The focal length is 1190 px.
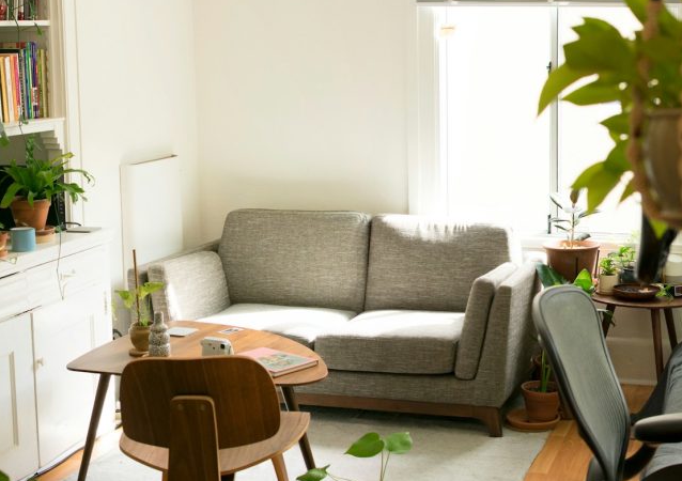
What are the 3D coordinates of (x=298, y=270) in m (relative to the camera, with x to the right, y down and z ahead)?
(-0.21, 0.15, 5.90)

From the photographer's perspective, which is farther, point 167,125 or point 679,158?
point 167,125

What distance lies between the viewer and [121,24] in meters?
5.59

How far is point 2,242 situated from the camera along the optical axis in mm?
4429

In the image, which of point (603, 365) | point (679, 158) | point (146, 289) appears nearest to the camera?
point (679, 158)

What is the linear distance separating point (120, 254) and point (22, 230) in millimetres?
1110

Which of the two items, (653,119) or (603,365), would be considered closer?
(653,119)

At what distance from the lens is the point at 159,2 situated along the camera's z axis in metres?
5.97

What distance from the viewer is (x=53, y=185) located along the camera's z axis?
15.7 feet

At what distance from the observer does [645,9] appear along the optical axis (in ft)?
3.73

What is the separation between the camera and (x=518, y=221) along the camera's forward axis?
19.9 ft

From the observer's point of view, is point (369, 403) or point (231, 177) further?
point (231, 177)

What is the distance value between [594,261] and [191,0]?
2.55m

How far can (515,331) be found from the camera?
16.8ft

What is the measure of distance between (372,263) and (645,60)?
473 cm

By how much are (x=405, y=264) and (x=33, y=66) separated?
6.42 feet

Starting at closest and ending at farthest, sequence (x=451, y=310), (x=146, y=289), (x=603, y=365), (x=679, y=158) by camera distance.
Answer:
(x=679, y=158)
(x=603, y=365)
(x=146, y=289)
(x=451, y=310)

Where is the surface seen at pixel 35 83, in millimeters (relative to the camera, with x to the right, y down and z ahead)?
(-1283, -658, 4980)

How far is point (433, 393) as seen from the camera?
200 inches

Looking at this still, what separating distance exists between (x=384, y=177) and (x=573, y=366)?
3354 mm

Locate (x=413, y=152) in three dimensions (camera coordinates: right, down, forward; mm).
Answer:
(366, -447, 6014)

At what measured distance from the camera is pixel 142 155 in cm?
581

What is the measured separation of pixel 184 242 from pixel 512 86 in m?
1.91
